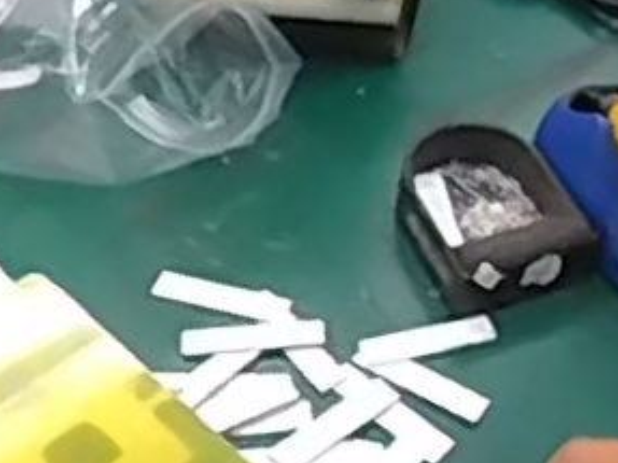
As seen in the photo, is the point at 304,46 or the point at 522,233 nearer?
the point at 522,233

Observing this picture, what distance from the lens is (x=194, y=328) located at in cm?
64.2

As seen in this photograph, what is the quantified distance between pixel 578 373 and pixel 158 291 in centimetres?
19.8

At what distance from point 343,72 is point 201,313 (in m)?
0.172

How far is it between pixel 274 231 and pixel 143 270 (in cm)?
6.7

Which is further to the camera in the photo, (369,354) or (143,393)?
(369,354)

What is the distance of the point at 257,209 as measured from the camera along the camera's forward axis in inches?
27.16

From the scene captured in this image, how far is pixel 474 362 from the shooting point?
2.072 feet

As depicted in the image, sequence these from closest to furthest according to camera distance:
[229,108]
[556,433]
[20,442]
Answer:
[20,442] < [556,433] < [229,108]

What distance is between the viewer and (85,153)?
0.673 meters

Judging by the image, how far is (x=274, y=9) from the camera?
71.7 centimetres

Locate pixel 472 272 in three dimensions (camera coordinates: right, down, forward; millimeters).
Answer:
(75, 19, 633)

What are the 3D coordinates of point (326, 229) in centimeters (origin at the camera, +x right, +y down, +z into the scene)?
(0.9, -0.1, 69.1)

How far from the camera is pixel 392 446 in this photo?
60.0 cm

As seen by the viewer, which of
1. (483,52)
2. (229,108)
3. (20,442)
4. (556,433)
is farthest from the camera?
(483,52)

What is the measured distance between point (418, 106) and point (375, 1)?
67mm

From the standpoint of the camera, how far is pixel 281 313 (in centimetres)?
64.5

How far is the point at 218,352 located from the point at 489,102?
0.220 meters

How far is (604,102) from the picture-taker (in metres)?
0.677

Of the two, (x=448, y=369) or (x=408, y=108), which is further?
(x=408, y=108)

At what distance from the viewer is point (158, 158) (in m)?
0.657

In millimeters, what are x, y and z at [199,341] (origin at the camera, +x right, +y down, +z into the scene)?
(-49, 49, 637)

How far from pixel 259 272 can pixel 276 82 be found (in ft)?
0.325
